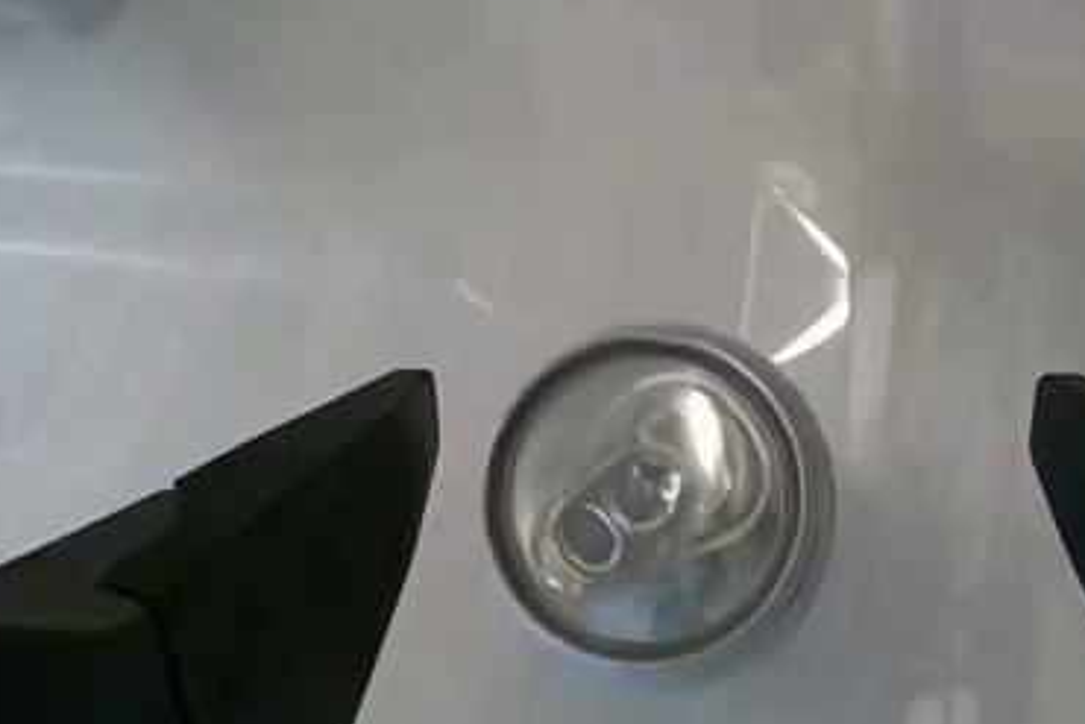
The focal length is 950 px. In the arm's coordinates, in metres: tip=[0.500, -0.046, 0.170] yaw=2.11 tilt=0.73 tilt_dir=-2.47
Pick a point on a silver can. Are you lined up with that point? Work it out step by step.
Silver can: pixel (661, 464)
Spot straight below the gripper: (759, 470)
Offset right in the picture: about -0.016 m
Offset up in the picture: about 0.001 m
Picture right, in the arm's axes = (cos(yaw), sin(yaw)) = (cos(2.11), sin(2.11)) = (-0.513, 0.858)
Picture up, in the arm's axes = (-sin(yaw), cos(yaw)) = (-0.858, -0.513)
Move = offset right * picture right + offset up * picture up = -0.016 * (-0.513, 0.858) + 0.001 * (-0.858, -0.513) = (0.007, -0.014) m
Target = tip + move = (0.500, -0.046) + (0.007, -0.014) = (0.507, -0.060) m
Distance to move = sqrt(0.007^2 + (-0.014)^2) = 0.016 m
Lined up (within 0.02 m)? 0.016 < 0.02, so yes
